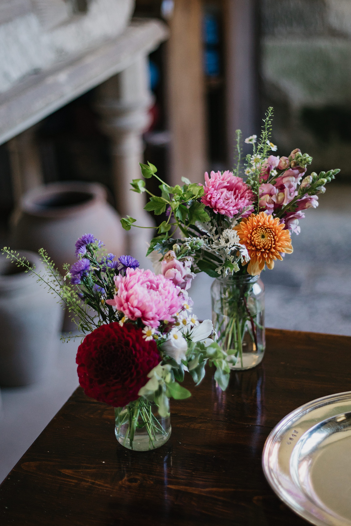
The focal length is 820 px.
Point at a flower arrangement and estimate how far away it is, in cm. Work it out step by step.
Position in the image: (232, 225)
Endpoints: (186, 287), (270, 108)
Size in the image = sqrt((270 - 186)^2 + (287 - 108)^2) = 198 px
True size: about 26.5 cm
Depth = focal length * true size / size in the image = 820 * 26.5 / 198 = 109.7 cm
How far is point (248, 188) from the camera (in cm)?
111.1
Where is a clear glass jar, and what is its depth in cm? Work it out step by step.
Position in the image: (239, 318)
Endpoints: (234, 275), (246, 368)
Size in the image = sqrt((246 - 234)^2 + (368 - 275)^2) = 94 px
True size: about 13.7 cm
Depth = focal length * true size / size in the image = 820 * 13.7 / 94 = 119.5 cm
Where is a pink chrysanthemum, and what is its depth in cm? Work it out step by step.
Position in the image: (146, 296)
Endpoints: (115, 287), (181, 308)
Size in the image = sqrt((181 - 115)^2 + (308 - 287)^2) = 69 px
True size: about 8.0 cm
Depth = focal length * true size / size in the image = 820 * 8.0 / 69 = 95.1 cm
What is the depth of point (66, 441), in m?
1.103
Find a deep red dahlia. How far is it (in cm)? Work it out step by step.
Position in the image: (115, 363)
Endpoints: (91, 397), (140, 329)
Size in the image = sqrt((140 - 91)^2 + (397 - 329)^2) = 84 px
True size: about 9.8 cm
Depth = focal length * true size / size in the image = 820 * 9.8 / 84 = 95.7 cm
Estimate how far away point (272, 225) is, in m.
1.059
